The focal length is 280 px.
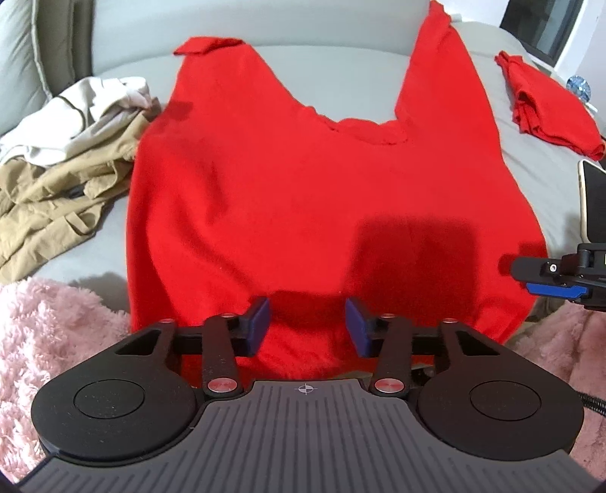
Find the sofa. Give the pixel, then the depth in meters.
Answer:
[341, 68], 0.462 meters

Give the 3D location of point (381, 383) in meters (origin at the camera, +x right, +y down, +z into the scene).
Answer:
(0.018, 0.038, 0.063)

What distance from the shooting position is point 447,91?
44.8cm

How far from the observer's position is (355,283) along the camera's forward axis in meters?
0.193

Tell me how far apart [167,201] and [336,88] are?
0.330 m

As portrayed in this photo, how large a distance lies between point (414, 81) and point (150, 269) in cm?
51.8

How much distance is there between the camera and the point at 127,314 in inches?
6.61

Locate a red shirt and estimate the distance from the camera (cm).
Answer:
[303, 197], 23.4 cm

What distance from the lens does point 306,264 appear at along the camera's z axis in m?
0.199

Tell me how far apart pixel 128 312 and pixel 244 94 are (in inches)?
13.27

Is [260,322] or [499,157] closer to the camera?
[260,322]

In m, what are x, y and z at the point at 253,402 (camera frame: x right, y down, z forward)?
(-0.013, 0.038, 0.056)

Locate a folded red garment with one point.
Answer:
[545,110]

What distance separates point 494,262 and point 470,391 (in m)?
0.206

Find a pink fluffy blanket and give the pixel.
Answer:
[49, 341]

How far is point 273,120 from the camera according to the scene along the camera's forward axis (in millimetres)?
325

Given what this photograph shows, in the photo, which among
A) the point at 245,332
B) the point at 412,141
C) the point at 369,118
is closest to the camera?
the point at 245,332

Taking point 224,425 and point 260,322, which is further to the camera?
point 260,322

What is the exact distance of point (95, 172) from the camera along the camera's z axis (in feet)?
0.662

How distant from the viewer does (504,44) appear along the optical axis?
453 millimetres

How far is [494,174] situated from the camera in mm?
301
